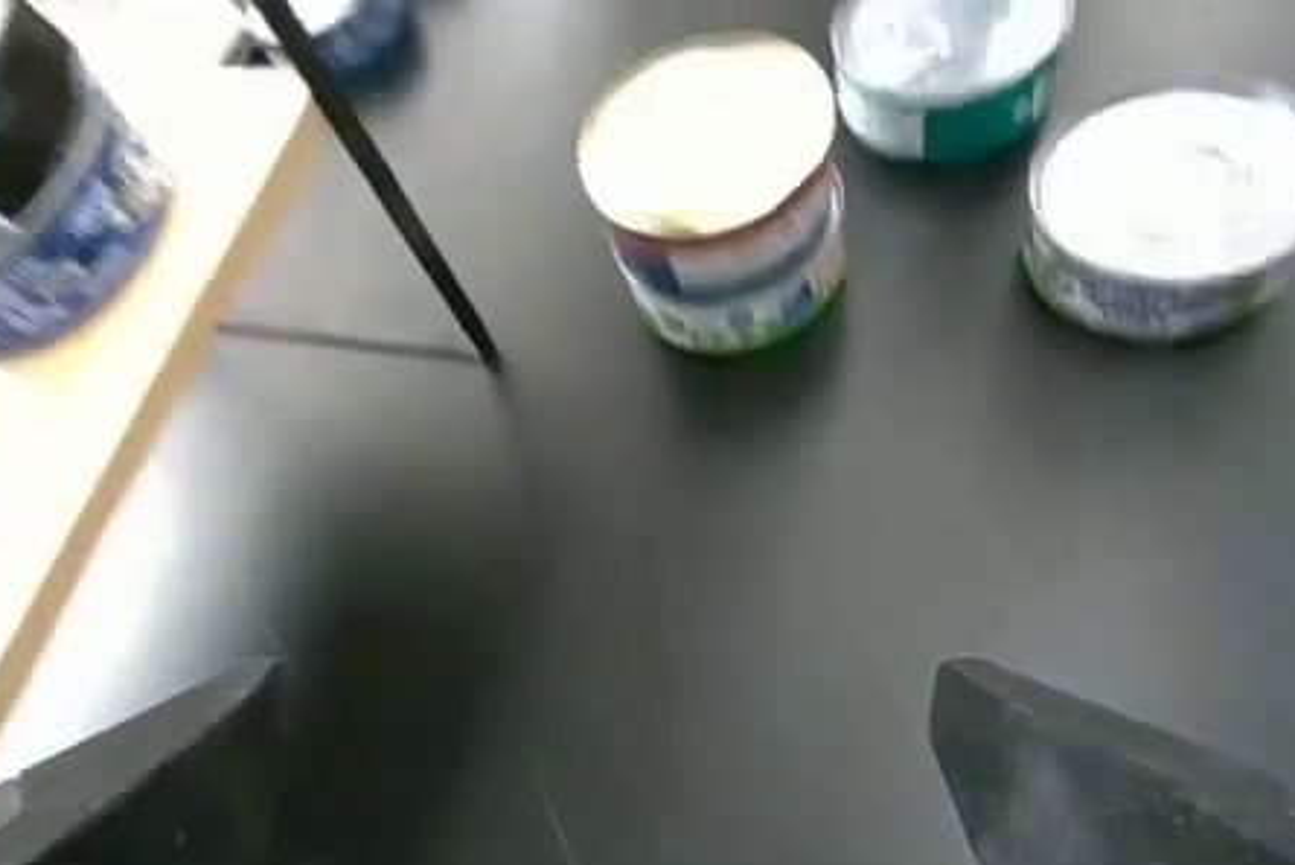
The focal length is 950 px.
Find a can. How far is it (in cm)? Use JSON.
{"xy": [1182, 190], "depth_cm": 30.1}
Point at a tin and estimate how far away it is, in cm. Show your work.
Pixel: (711, 126)
Edge pixels: (598, 209), (833, 131)
Size in the image = sqrt((833 - 598)^2 + (209 - 131)^2) = 248 px
Real size ≈ 7.9 cm
Distance from the camera = focal length * real size / size in the image = 950 * 7.9 / 248 = 30.3 cm
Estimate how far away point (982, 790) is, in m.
0.10
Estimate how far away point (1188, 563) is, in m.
0.29
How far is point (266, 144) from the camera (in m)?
0.27
